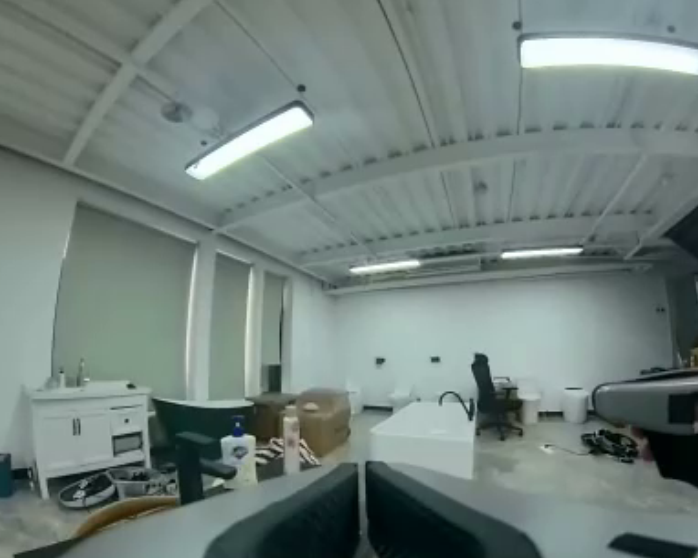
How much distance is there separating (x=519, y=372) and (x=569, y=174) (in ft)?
10.49

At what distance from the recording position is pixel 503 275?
4.30m

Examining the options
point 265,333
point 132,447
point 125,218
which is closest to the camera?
point 132,447

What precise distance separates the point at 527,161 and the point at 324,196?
196.8cm

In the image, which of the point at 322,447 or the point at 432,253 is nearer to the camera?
the point at 322,447

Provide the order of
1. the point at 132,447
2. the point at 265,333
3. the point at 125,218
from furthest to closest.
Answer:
the point at 265,333 > the point at 125,218 > the point at 132,447

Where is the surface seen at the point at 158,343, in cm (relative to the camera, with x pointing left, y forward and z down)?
(213.2, 266.5, 65.2)

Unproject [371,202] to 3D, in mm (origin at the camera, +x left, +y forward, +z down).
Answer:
(-261, 3192, -896)

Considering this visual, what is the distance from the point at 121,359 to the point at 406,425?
2.80 metres

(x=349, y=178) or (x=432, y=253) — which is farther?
(x=432, y=253)

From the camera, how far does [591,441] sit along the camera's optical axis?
215.4cm

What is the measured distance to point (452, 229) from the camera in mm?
3726

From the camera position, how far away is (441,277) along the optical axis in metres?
4.71

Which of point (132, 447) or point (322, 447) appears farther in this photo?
point (322, 447)

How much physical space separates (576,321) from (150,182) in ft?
20.34

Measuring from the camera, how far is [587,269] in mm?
3686

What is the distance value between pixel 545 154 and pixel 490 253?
7.511 ft

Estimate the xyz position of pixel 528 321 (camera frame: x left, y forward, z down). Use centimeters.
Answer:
(-304.5, 412.7, 63.7)

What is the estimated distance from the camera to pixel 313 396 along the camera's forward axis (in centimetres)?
317.8

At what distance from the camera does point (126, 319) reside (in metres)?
2.39

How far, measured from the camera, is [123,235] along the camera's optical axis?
2.47 meters

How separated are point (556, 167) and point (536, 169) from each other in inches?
7.88

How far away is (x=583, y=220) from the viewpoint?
299.1cm
